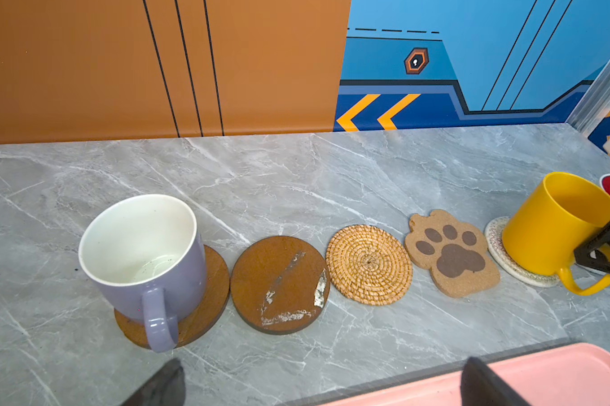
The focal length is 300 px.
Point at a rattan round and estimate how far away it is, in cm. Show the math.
Position in the image: (369, 265)
Edges: (327, 247), (411, 284)
Apparent size = √((411 − 327)² + (284 − 247)²) = 92 px
True size ≈ 10.8 cm
Depth = focal length × true size ÷ apparent size = 300 × 10.8 ÷ 92 = 35.2 cm
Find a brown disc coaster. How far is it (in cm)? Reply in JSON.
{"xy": [207, 308], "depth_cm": 30.1}
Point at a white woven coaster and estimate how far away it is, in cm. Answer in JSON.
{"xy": [502, 256], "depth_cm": 39.3}
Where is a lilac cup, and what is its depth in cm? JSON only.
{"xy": [147, 257], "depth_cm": 30.9}
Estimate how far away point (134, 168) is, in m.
0.432
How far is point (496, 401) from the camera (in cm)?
7.6
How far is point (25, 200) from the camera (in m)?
0.376
